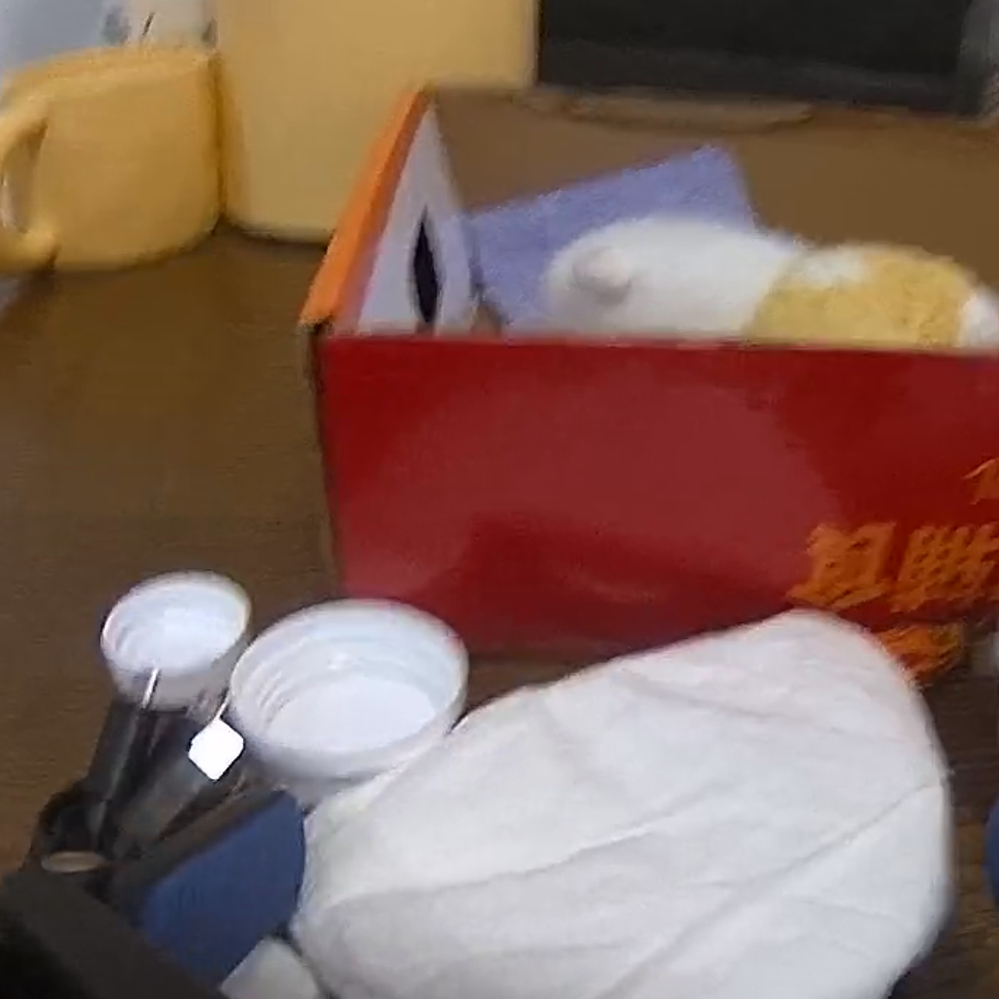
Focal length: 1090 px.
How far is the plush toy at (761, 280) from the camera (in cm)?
27.2
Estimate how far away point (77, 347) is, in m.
0.328
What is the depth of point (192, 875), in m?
0.105
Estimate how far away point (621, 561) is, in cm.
19.9
